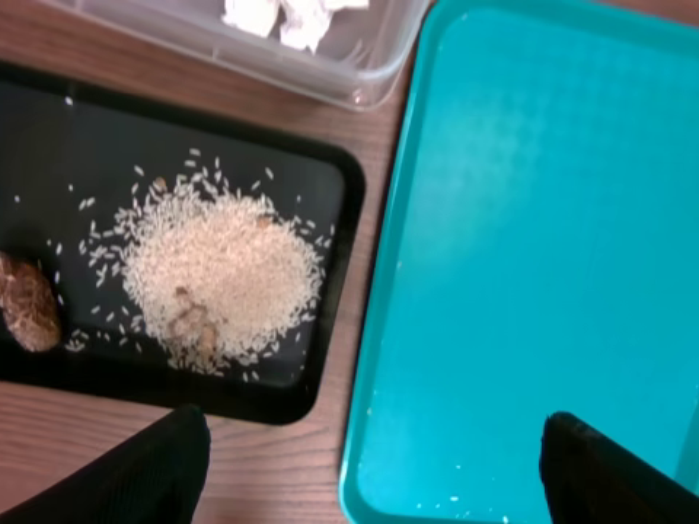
Relative to the gripper, the teal tray at (x=606, y=131) is on the right.
In this image, the black tray at (x=12, y=143) sits on the gripper's left.
The teal tray at (x=606, y=131) has a depth from the camera of 14 in.
